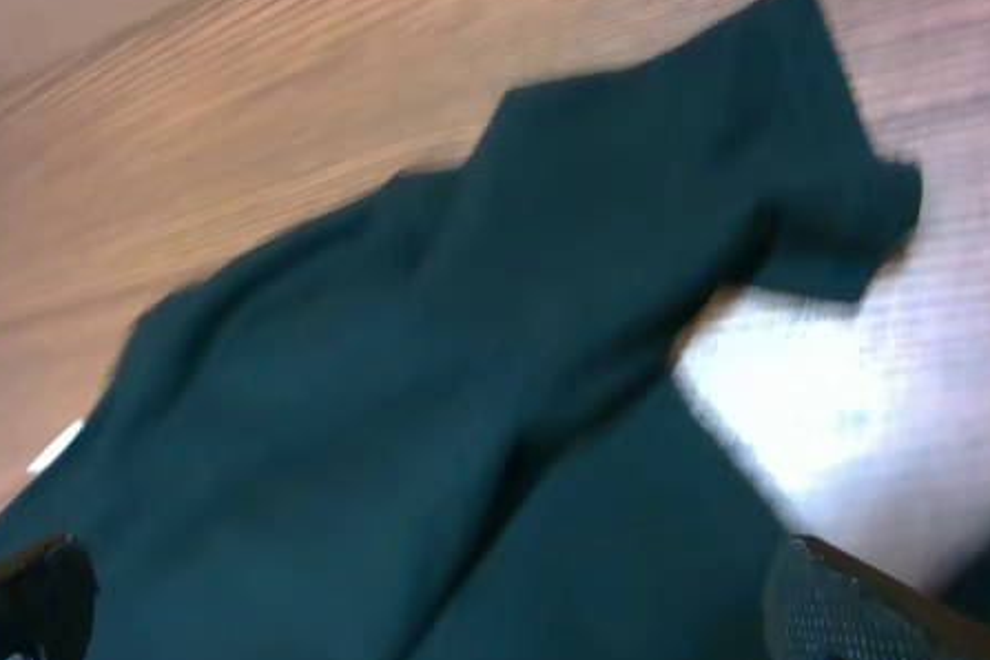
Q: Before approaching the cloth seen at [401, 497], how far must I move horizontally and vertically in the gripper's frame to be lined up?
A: Left 1.0cm, then down 9.7cm
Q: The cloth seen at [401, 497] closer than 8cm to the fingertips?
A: No
